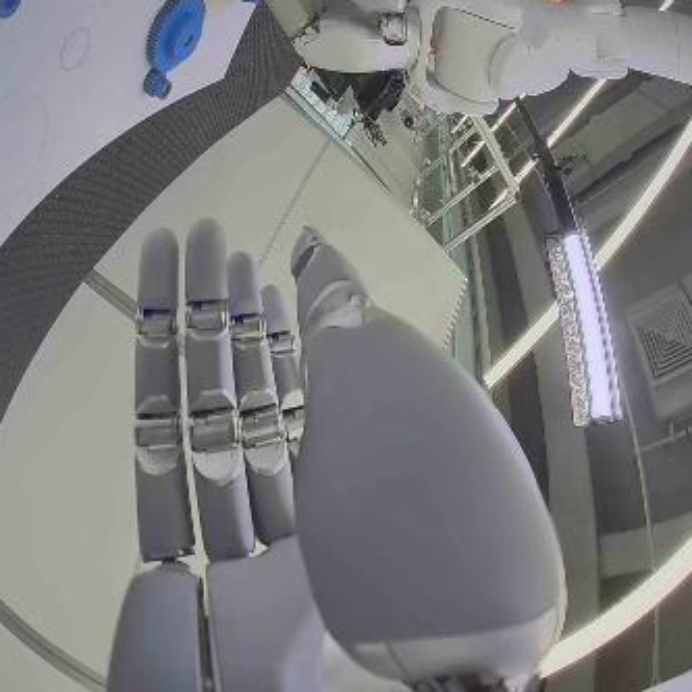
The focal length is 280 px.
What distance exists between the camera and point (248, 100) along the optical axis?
0.468m

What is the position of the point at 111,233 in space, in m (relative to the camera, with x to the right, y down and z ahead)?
(-0.296, -0.117, 0.274)

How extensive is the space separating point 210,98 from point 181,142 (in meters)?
0.066

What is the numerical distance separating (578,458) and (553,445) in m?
0.240

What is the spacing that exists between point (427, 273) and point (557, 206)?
87.2 centimetres

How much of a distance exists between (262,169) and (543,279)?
2.571m

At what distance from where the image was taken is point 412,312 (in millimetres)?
1474

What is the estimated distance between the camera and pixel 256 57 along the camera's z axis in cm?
35.6

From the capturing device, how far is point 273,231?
139.4 centimetres

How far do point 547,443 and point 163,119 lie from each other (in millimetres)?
2643

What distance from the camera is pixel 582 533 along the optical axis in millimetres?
1395

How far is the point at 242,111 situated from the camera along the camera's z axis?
18.76 inches

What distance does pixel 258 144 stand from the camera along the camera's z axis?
1157 millimetres

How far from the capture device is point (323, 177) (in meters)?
1.304

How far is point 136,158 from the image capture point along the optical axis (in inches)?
9.65

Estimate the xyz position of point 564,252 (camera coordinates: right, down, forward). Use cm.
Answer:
(52.8, -18.8, 55.1)

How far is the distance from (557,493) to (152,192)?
257.9cm

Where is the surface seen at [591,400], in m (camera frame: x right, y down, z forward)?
(0.520, 0.086, 0.458)
